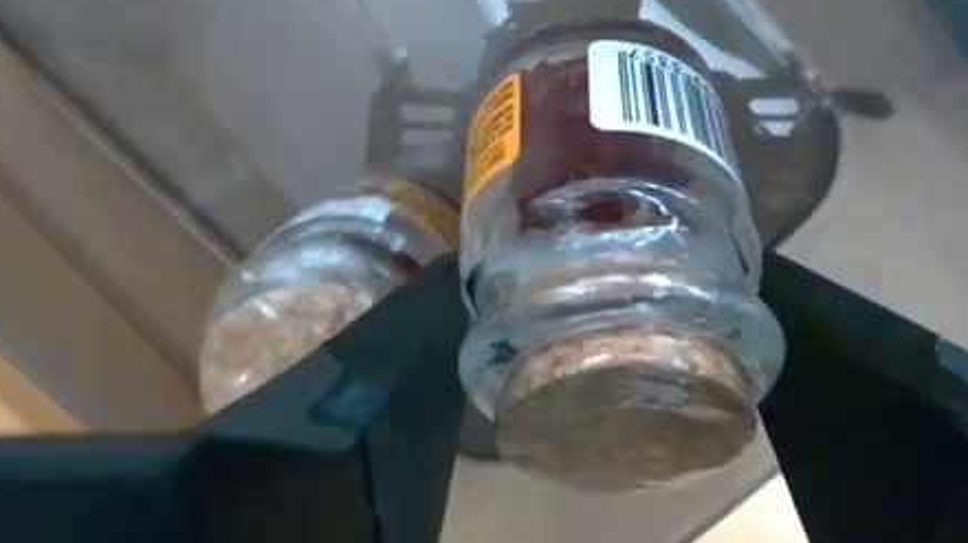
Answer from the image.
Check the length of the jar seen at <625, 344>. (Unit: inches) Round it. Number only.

3

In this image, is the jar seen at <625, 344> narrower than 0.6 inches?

No.

